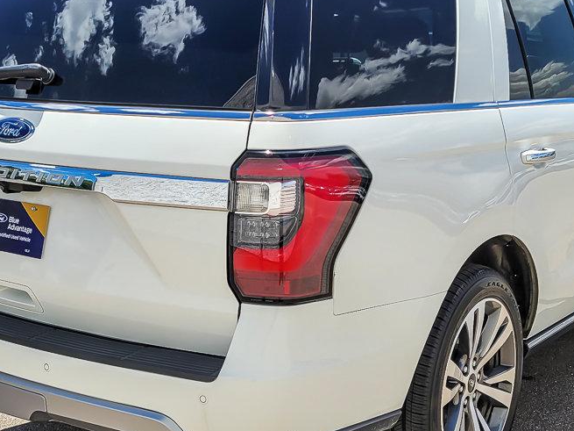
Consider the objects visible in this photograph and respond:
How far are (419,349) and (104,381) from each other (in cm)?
94

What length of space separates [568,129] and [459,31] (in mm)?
743

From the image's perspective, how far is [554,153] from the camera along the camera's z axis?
10.5 ft

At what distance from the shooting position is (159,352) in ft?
7.80

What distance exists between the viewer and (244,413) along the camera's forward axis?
7.33 ft

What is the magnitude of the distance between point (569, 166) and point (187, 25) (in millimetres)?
1689

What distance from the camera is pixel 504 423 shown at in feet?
10.3

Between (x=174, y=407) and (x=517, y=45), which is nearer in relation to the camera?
(x=174, y=407)

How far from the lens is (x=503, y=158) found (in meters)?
2.91

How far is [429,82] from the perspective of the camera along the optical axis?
2744mm

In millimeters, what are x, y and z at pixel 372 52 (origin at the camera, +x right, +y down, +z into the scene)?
(259, -496, 2561)

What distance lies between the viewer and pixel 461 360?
9.58 feet

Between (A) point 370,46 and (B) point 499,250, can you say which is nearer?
(A) point 370,46

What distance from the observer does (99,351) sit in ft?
7.94

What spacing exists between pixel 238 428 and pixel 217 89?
922mm

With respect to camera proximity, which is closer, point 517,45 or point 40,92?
point 40,92

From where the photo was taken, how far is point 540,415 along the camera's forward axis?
364cm

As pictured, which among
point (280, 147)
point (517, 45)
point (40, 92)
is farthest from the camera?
point (517, 45)

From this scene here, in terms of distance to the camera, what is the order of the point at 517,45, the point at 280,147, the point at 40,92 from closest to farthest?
the point at 280,147
the point at 40,92
the point at 517,45

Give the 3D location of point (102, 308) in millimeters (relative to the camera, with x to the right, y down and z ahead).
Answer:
(-534, 270, 2451)

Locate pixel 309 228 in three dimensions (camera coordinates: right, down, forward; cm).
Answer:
(6, 3, 223)

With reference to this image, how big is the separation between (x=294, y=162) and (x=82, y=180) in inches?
24.3

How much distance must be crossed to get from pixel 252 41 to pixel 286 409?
3.30ft
